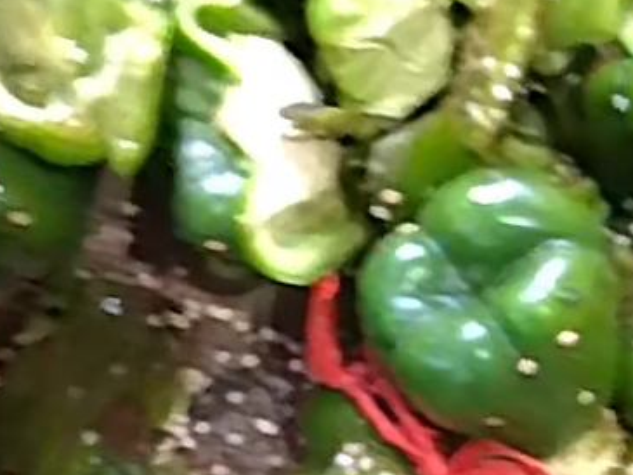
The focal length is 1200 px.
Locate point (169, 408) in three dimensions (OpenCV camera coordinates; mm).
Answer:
(-46, 54, 390)

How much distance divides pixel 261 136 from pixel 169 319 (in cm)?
9.1

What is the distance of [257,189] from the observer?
1.035 ft

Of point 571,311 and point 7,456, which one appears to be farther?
point 7,456

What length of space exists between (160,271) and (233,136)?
0.09 metres

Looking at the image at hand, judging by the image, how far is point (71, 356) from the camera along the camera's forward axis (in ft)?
1.26

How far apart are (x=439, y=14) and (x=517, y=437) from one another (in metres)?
0.12

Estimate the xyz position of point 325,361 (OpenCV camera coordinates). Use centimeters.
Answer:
(0.3, 3.5, 34.3)

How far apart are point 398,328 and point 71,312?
0.397ft

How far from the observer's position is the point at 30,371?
0.38 meters

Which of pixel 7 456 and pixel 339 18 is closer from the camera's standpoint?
pixel 339 18

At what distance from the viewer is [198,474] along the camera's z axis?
0.39 metres

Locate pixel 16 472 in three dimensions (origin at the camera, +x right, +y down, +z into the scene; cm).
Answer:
(-9.0, 7.2, 37.9)

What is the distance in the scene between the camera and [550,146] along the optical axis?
0.37 m

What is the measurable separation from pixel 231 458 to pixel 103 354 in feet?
0.17

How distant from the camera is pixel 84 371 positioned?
1.260 feet

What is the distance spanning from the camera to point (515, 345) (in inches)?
11.63

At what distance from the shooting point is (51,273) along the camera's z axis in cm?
37.2

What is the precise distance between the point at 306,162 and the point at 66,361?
0.344ft

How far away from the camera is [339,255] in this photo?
0.33 metres
